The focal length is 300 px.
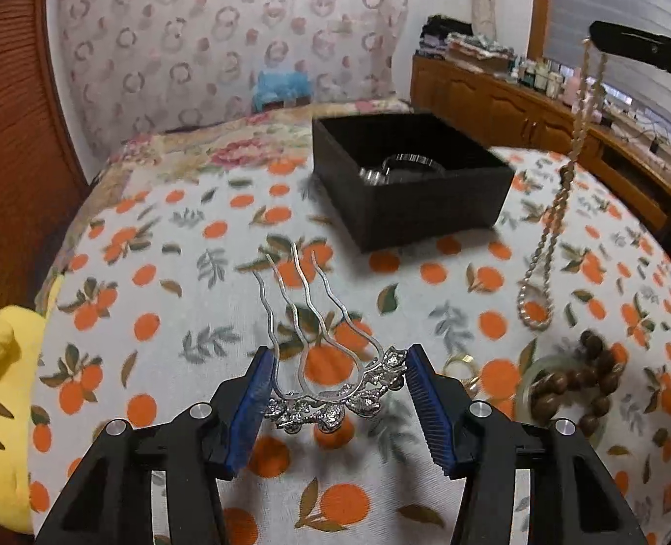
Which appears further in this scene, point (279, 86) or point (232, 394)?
point (279, 86)

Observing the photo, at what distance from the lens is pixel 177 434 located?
2.48 inches

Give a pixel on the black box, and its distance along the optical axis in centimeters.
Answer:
(410, 188), 17.6 centimeters

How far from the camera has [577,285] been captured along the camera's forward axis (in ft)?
0.620

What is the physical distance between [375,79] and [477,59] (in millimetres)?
770

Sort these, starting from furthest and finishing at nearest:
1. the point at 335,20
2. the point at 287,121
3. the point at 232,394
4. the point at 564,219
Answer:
the point at 335,20, the point at 287,121, the point at 564,219, the point at 232,394

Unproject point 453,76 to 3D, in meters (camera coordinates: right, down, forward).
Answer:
(0.742, -1.250, 1.518)

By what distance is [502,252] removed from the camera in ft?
0.696

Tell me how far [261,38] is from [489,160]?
1.954 metres

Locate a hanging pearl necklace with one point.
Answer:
(553, 237)

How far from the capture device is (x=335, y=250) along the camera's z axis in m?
0.211

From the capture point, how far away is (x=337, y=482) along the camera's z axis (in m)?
0.113

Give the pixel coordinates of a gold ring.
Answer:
(460, 365)

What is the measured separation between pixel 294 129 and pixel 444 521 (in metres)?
1.254

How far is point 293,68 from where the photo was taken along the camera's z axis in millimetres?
1660

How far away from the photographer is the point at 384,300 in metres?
0.183

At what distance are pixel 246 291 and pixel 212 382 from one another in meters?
0.063

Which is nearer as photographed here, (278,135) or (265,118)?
(278,135)

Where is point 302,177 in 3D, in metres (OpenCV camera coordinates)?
(-0.032, -0.091, 0.278)

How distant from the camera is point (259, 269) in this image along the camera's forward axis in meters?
0.199
